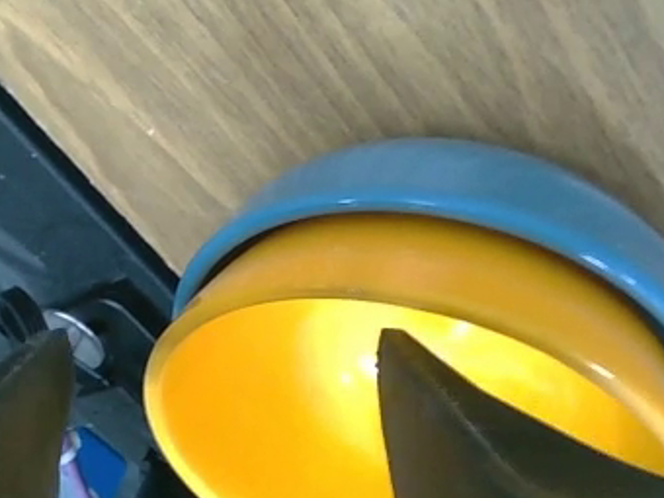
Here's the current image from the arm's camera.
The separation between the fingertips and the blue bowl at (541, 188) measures 65 mm.
